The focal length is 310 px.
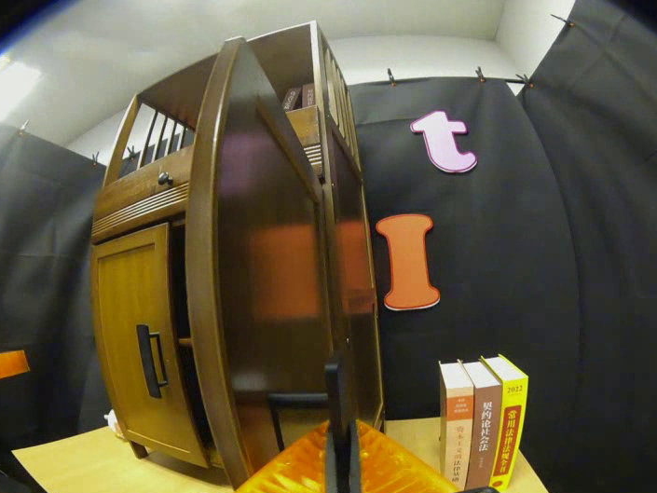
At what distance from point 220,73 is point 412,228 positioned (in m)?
0.861

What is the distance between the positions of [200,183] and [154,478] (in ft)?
2.630

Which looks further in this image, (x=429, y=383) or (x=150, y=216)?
(x=429, y=383)

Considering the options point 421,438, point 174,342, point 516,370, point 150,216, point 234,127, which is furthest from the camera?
point 421,438

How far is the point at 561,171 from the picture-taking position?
0.782 m

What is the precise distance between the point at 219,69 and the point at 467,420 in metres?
0.543

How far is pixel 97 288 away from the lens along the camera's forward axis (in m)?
0.535

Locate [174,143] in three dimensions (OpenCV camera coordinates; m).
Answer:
(-0.592, -0.473, 0.992)

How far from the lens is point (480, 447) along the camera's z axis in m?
0.326

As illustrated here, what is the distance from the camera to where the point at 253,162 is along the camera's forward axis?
0.168 m

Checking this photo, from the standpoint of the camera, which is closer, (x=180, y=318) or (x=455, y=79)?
(x=180, y=318)

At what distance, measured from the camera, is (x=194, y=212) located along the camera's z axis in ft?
0.367

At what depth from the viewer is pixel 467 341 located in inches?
31.89

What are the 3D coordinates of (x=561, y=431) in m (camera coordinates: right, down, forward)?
(0.809, 0.685, 0.595)

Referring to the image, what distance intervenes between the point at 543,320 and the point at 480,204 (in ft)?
1.558

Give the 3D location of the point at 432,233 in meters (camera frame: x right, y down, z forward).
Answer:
(0.333, -0.053, 0.917)

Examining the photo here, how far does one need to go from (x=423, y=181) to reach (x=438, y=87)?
0.547 meters

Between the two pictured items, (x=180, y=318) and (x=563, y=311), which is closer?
(x=180, y=318)

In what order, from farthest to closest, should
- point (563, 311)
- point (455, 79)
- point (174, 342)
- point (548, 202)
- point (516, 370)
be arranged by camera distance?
1. point (455, 79)
2. point (548, 202)
3. point (563, 311)
4. point (174, 342)
5. point (516, 370)

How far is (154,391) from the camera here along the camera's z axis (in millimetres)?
407

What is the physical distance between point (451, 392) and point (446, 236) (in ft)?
2.086

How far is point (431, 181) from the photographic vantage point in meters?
0.951

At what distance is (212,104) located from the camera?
4.95 inches
